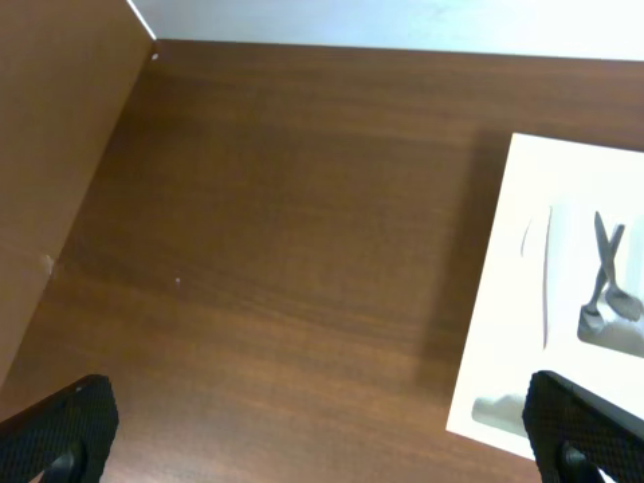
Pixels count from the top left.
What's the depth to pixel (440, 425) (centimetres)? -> That's 45.6 centimetres.
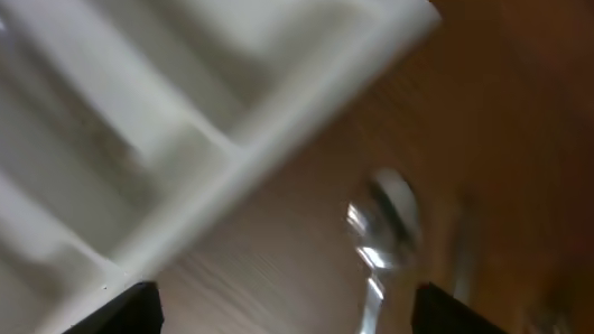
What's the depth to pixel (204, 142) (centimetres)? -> That's 23.8 centimetres.
